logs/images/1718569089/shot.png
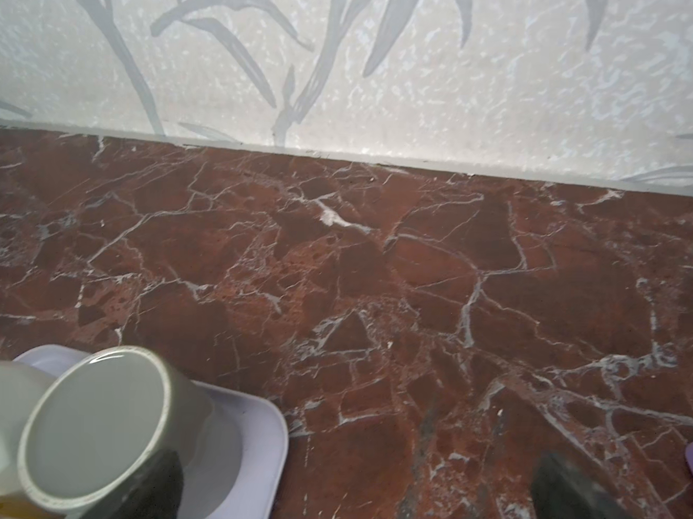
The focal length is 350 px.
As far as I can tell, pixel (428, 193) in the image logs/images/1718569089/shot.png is 43 cm from the camera.
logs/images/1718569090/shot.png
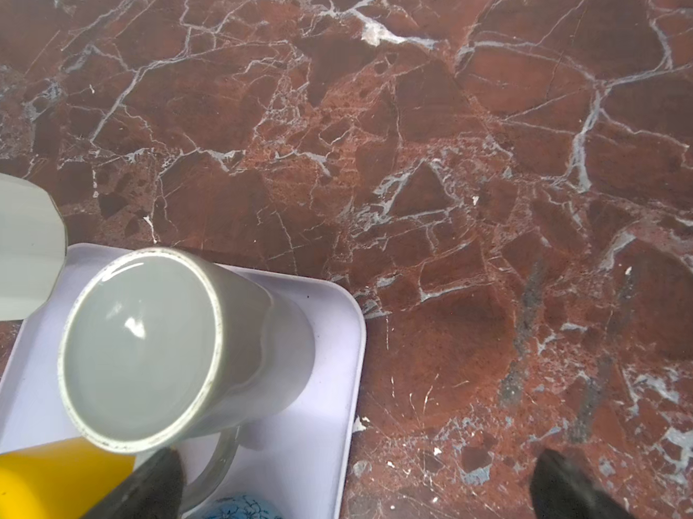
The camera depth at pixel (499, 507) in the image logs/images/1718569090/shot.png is 20 cm.
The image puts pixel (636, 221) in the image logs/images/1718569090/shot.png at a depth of 23 cm.
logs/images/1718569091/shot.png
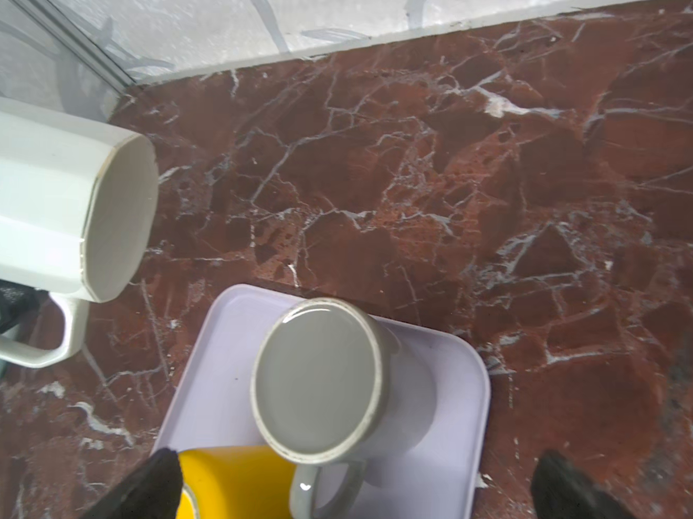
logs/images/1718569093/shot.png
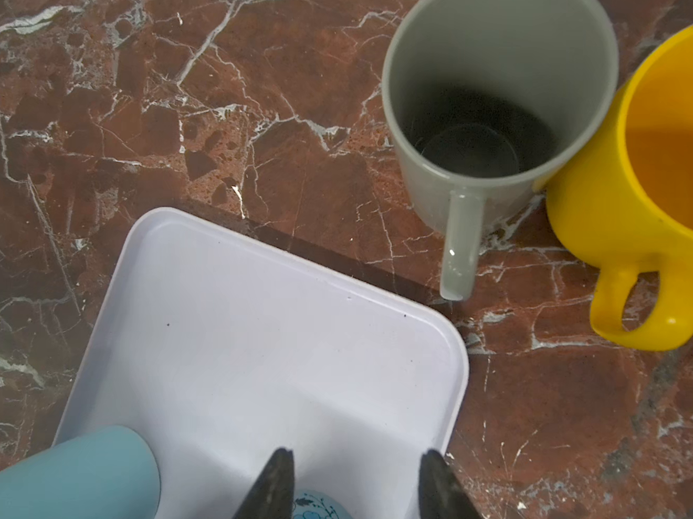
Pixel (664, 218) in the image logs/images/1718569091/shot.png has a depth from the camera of 24 cm.
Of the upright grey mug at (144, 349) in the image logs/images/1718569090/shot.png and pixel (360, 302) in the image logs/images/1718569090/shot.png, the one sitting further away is pixel (360, 302) in the image logs/images/1718569090/shot.png.
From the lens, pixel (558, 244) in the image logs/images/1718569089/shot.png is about 38 cm away.
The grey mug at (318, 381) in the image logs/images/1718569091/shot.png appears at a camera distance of 18 cm.
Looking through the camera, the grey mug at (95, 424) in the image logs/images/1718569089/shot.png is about 18 cm away.
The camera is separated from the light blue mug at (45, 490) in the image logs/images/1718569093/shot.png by 21 cm.
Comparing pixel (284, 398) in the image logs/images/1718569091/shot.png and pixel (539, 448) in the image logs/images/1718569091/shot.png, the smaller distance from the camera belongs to pixel (284, 398) in the image logs/images/1718569091/shot.png.
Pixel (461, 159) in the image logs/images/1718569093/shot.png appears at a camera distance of 23 cm.
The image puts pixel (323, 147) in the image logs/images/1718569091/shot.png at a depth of 40 cm.
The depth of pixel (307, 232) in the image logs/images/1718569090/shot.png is 27 cm.
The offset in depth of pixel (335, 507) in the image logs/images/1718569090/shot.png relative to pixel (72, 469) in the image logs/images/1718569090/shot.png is 4 cm.
